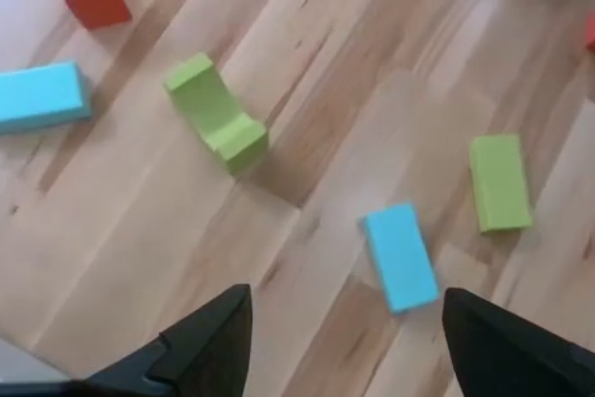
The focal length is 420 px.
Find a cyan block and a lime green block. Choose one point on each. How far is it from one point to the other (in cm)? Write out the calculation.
Cyan block: pixel (31, 99), depth: about 23.7 cm
Lime green block: pixel (500, 191), depth: about 26.6 cm
Difference across the image: about 28.2 cm
Depth difference = 26.6 - 23.7 = 2.9 cm
Distance = sqrt(difference across the image^2 + depth difference^2) = sqrt(28.2^2 + 2.9^2) = 28.3 cm
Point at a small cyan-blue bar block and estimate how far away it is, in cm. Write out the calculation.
Location: (391, 225)
Opposite edges: (386, 210), (417, 307)
Apparent size = sqrt((417 - 386)^2 + (307 - 210)^2) = 102 px
True size: about 6.0 cm
Distance from the camera = focal length * true size / apparent size = 420 * 6.0 / 102 = 24.7 cm
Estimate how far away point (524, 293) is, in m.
0.275
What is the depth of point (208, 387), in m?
0.071
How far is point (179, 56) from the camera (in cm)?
26.6
